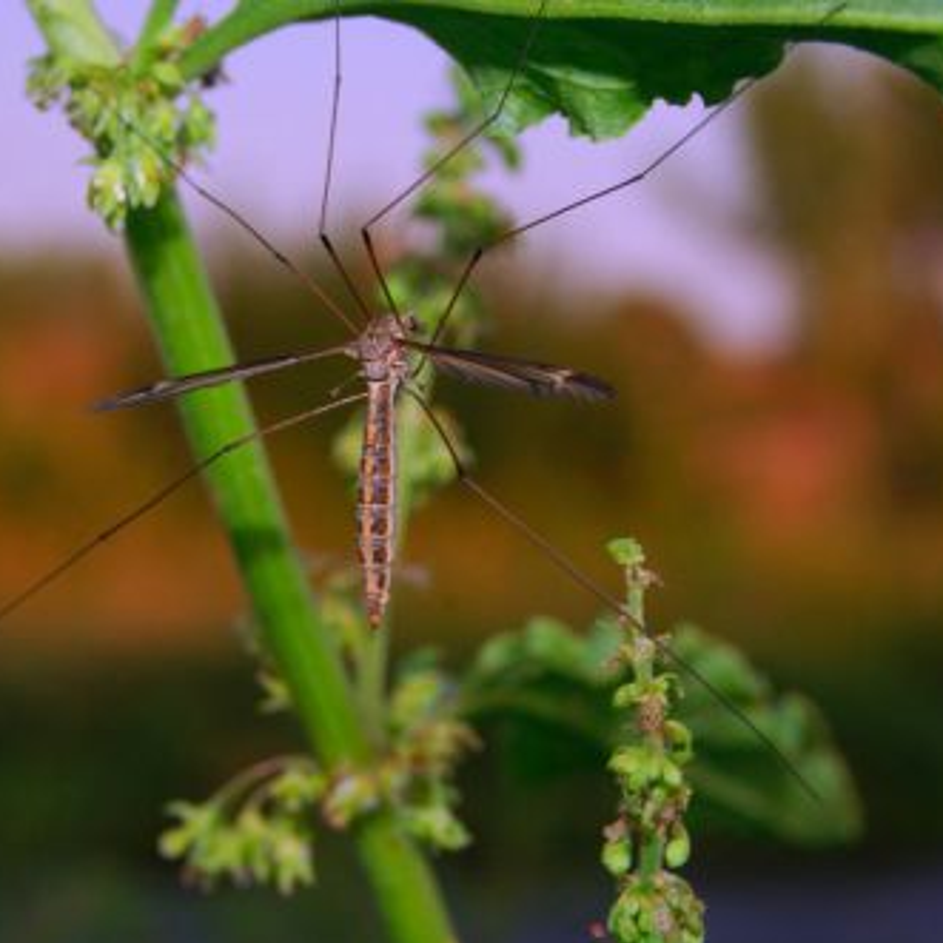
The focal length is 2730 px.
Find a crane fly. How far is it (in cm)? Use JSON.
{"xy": [383, 417], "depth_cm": 21.3}
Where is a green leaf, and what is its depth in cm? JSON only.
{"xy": [719, 733], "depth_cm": 22.2}
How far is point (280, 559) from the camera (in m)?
0.19
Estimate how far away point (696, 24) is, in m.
0.17
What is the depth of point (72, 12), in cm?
18.4
